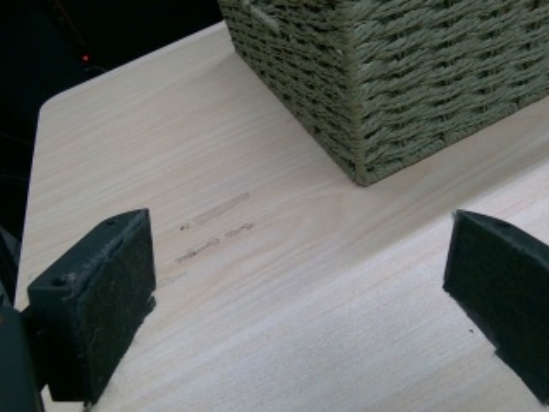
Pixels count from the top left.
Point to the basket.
<404, 91>
